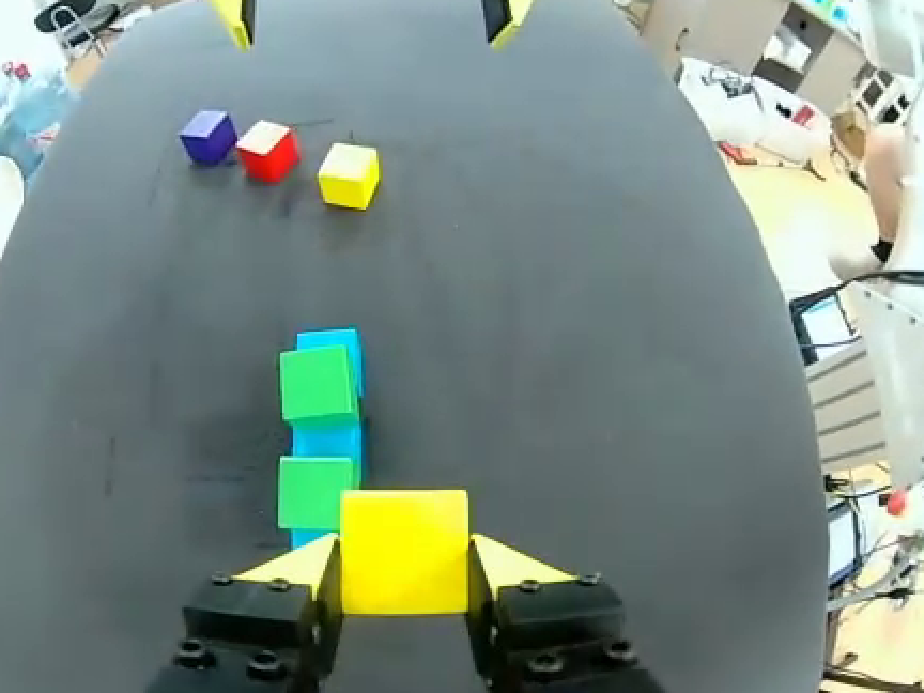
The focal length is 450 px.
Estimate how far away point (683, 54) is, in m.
1.23
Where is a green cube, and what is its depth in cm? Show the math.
Position in the image: (319, 392)
Edge pixels: (313, 350), (322, 422)
Span in pixels = √((322 − 313)² + (422 − 350)²) = 73 px
Physical span ≈ 3.2 cm
Distance = focal length × physical span / span in pixels = 450 × 3.2 / 73 = 19.7 cm
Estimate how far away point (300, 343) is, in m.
0.23
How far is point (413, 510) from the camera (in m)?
0.11
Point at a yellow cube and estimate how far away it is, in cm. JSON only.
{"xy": [405, 537], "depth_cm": 10.7}
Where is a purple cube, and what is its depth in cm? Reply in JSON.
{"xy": [208, 135], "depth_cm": 27.9}
